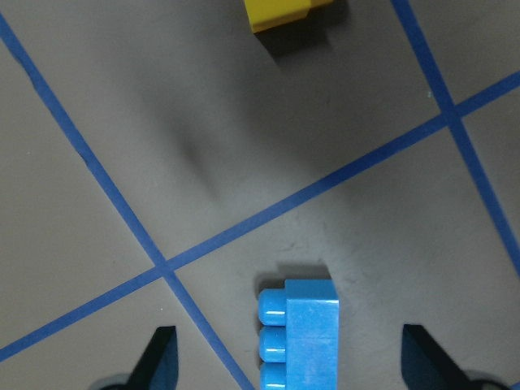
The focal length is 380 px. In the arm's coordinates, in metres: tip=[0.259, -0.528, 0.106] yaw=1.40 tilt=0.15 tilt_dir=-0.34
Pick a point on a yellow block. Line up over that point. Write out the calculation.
Yellow block: pixel (266, 14)
Where the gripper would land: (283, 237)
Offset right in the image ≈ -0.012 m
Offset up in the image ≈ 0.144 m
Image right, in the arm's axes = (cos(yaw), sin(yaw)) = (cos(1.40), sin(1.40)) = (0.170, 0.985)
Image up, in the arm's axes = (-sin(yaw), cos(yaw)) = (-0.985, 0.170)
Move = offset right × image right + offset up × image up = -0.012 × (0.170, 0.985) + 0.144 × (-0.985, 0.170) = (-0.144, 0.013) m
New position = tip + move = (0.259, -0.528) + (-0.144, 0.013) = (0.115, -0.515) m
Distance to move = √((-0.144)² + 0.013²) = 0.145 m
Already lined up (within 0.02 m)? 0.145 ≥ 0.02, so no
